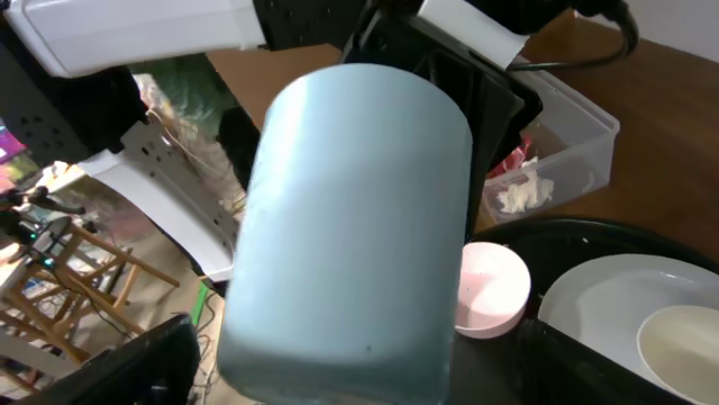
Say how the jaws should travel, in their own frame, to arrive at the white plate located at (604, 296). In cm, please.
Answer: Go 27.1 cm right, 18.8 cm down and 24.8 cm forward.
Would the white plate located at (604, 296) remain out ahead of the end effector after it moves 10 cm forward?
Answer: Yes.
